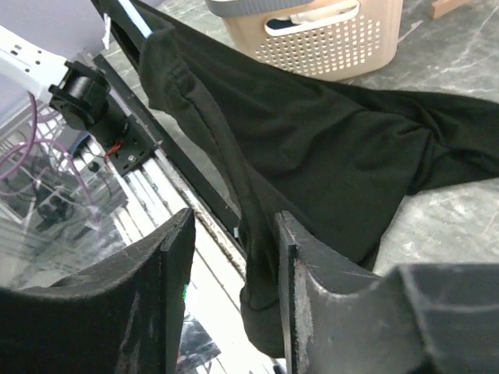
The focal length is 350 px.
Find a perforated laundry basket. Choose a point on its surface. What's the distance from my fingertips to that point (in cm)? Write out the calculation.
Where the fingertips would meet: at (240, 212), depth ≈ 14.9 cm
Perforated laundry basket: at (328, 22), depth ≈ 44.5 cm
Ahead = object depth − fingertip depth = 44.5 − 14.9 = 29.6 cm
Right of the fingertips ≈ 10.4 cm
Down from the fingertips ≈ -20.6 cm
Straight-line distance = √(ahead² + right² + down²) = √(29.6² + 10.4² + (-20.6)²) = 37.5 cm
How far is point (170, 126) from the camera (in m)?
0.631
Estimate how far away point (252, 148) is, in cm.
47.2
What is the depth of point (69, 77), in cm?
51.6
